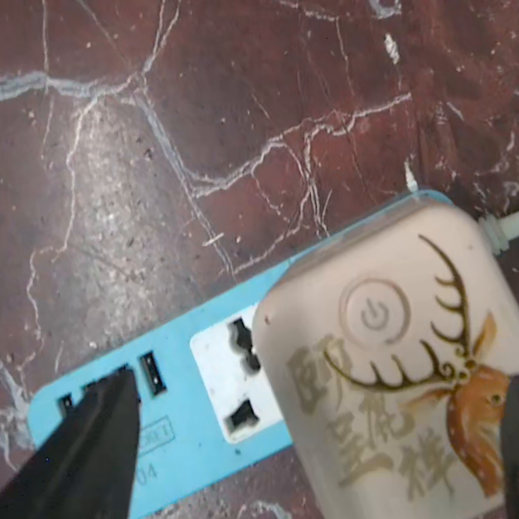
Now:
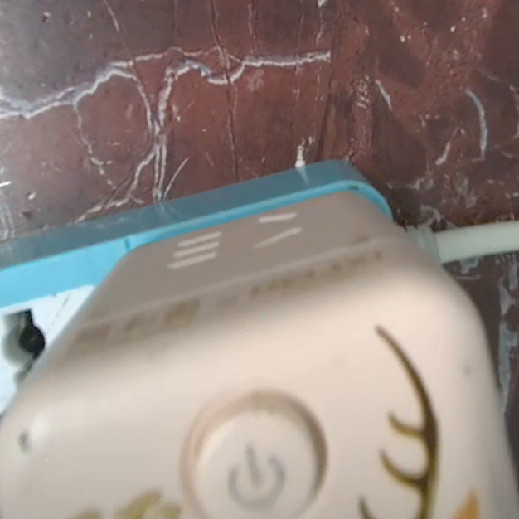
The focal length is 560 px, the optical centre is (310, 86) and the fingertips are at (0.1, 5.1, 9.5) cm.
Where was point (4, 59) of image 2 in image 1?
[203, 155]
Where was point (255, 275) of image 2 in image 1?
[360, 234]
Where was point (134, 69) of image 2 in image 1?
[284, 139]
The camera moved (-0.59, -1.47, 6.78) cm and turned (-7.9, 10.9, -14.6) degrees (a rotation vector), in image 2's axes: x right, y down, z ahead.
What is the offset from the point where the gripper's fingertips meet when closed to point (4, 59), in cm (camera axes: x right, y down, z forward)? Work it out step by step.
Match in image 1: (203, 155)
Lens distortion: small
With the camera's turn undone = (203, 155) rotated by (7.9, -10.9, 14.6) degrees = (84, 35)
Disparity in x = 84 - 4 = 80 px
Pixels from centre = 84 - 310 = -226 px
Depth = (focal length × move right - pixels from centre × move ahead) / disparity = (560 × (-0.59) - (-226) × 6.78) / 80 = (-330.4 - (-1532.28)) / 80 = 1201.88 / 80 = 15.0 cm
Right of the camera = (x - centre x) × depth / focal length = (4 - 310) × 15.0 / 560 = -8.2 cm
Down from the camera = (y - centre y) × depth / focal length = (59 - 86) × 15.0 / 560 = -0.7 cm
From the fingertips = (right, down, depth) - fingertips = (-8.2, -0.7, 15.0) - (0.1, 5.1, 9.5) = (-8.3, -5.8, 5.5) cm
Between the fingers? no
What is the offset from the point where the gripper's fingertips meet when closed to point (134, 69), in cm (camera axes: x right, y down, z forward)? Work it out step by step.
Match in image 1: (284, 139)
Lens distortion: small
With the camera's turn undone = (284, 139) rotated by (7.9, -10.9, 14.6) degrees = (173, 40)
Disparity in x = 173 - 134 = 39 px
Pixels from centre = 173 - 310 = -137 px
Depth = (focal length × move right - pixels from centre × move ahead) / disparity = (560 × (-0.59) - (-137) × 6.78) / 39 = (-330.4 - (-928.86)) / 39 = 598.46 / 39 = 15.3 cm
Right of the camera = (x - centre x) × depth / focal length = (134 - 310) × 15.3 / 560 = -4.8 cm
Down from the camera = (y - centre y) × depth / focal length = (69 - 86) × 15.3 / 560 = -0.5 cm
From the fingertips = (right, down, depth) - fingertips = (-4.8, -0.5, 15.3) - (0.1, 5.1, 9.5) = (-4.9, -5.6, 5.8) cm
Between the fingers? no
